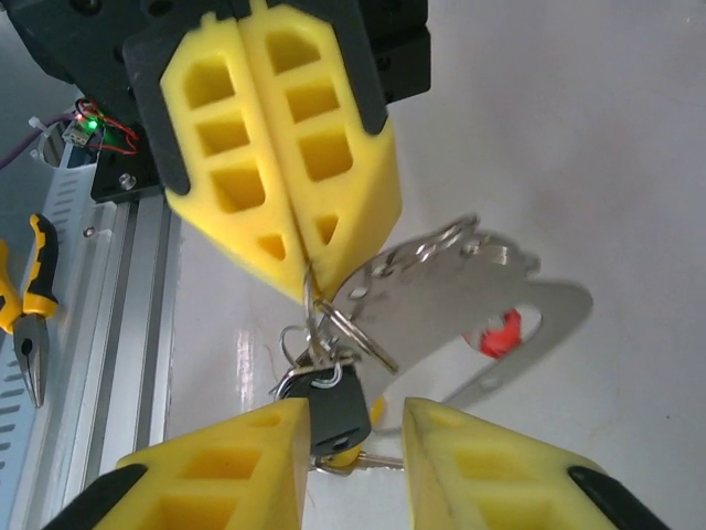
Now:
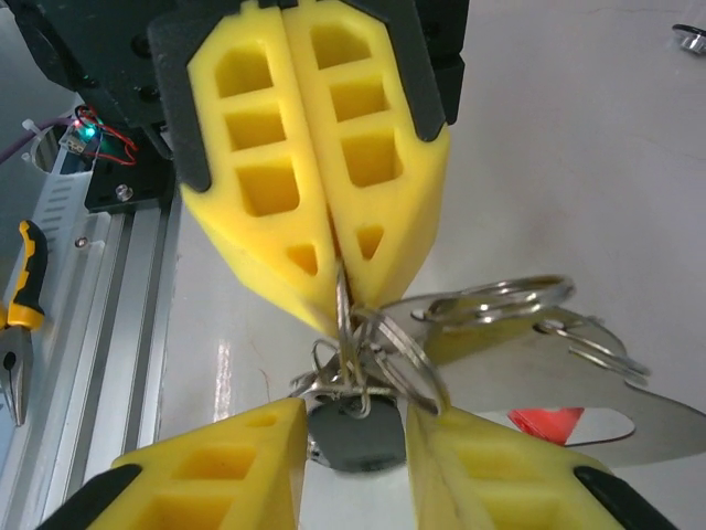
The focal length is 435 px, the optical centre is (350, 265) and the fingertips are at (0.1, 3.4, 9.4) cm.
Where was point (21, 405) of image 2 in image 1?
[39, 388]
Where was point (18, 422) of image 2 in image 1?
[37, 404]
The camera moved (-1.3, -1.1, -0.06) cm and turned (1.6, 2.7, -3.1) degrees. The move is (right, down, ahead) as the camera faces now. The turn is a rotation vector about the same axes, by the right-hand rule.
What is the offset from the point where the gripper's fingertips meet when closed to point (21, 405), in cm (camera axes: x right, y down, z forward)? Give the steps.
In image 1: (39, 388)
Lens distortion: small
Corrected for the turn = (39, 388) rotated by (-1.6, -2.7, 3.1) degrees = (-3, 388)
Shift in x = -3 − 21 = -24 px
Pixels from centre = -3 − 350 = -353 px
Depth = (focal length × move right − pixels from centre × move ahead) ÷ shift = (435 × (-1.3) − (-353) × (-0.06)) ÷ (-24) = (-565.5 − 21.18) ÷ (-24) = -586.68 ÷ (-24) = 24.4 cm
Right of the camera ≈ -18.7 cm
Down from the camera ≈ 8.0 cm
Offset = (right, down, depth) − fingertips = (-18.7, 8.0, 24.4) − (0.1, 3.4, 9.4) = (-18.8, 4.6, 15.0) cm
Between the fingers? no
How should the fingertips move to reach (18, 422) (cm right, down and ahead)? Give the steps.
In image 1: (37, 404)
Lens distortion: small
Corrected for the turn = (37, 404) rotated by (-1.6, -2.7, 3.1) degrees = (-6, 404)
Shift in x = -6 − 18 = -24 px
Pixels from centre = -6 − 350 = -356 px
Depth = (focal length × move right − pixels from centre × move ahead) ÷ shift = (435 × (-1.3) − (-356) × (-0.06)) ÷ (-24) = (-565.5 − 21.36) ÷ (-24) = -586.86 ÷ (-24) = 24.5 cm
Right of the camera ≈ -19.0 cm
Down from the camera ≈ 9.0 cm
Offset = (right, down, depth) − fingertips = (-19.0, 9.0, 24.5) − (0.1, 3.4, 9.4) = (-19.1, 5.6, 15.1) cm
Between the fingers? no
